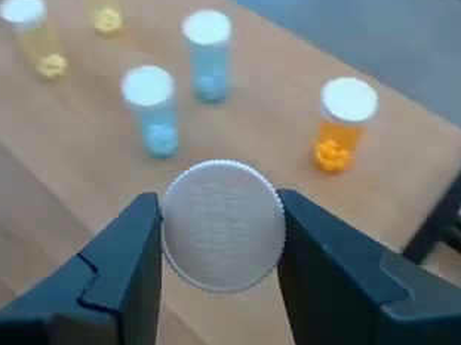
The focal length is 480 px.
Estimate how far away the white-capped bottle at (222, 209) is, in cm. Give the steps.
Actual size ≈ 2.7 cm
Edges: (221, 158), (226, 293)
Size in the image = √((226 − 221)² + (293 − 158)²) = 135 px
Distance from the camera = focal length × actual size / size in the image = 480 × 2.7 / 135 = 9.6 cm
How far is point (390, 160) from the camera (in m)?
0.29
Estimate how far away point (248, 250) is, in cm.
9.7
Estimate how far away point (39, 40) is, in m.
0.32
